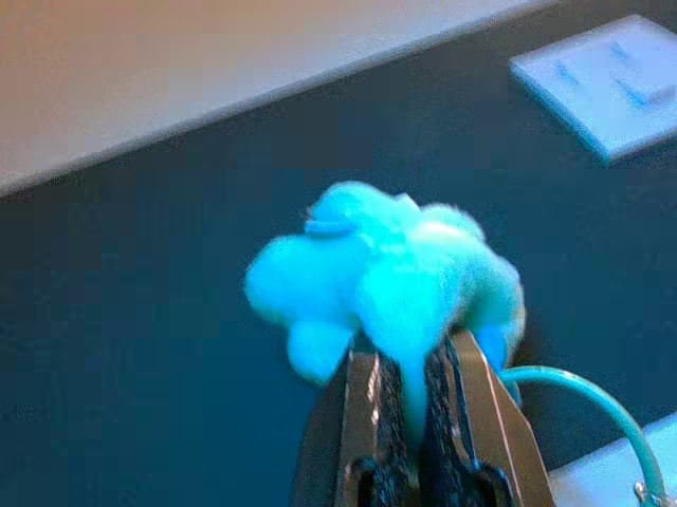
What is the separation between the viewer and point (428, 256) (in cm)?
9.4

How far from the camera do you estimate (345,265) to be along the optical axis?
106mm

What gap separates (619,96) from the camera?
234mm

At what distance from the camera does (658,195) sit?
202mm

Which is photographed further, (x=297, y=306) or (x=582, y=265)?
(x=582, y=265)

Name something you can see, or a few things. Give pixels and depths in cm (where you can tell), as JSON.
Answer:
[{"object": "fluffy turquoise pompom", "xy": [385, 275], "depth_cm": 9.2}, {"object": "thin teal cord", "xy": [597, 392]}]

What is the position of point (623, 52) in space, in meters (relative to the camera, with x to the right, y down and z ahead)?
(0.164, -0.116, 0.252)

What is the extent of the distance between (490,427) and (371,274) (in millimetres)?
39

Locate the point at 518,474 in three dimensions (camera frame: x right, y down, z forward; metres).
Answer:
(0.025, 0.032, 0.061)

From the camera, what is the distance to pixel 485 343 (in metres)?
0.105

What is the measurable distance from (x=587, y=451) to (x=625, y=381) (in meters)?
0.031

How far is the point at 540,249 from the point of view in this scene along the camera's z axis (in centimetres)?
19.4

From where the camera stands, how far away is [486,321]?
10.6 centimetres

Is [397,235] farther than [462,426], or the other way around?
[397,235]

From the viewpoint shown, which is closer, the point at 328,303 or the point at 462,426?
the point at 462,426

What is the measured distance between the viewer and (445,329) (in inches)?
3.35

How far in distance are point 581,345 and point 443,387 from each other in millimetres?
122

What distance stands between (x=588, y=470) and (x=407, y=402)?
0.106 m
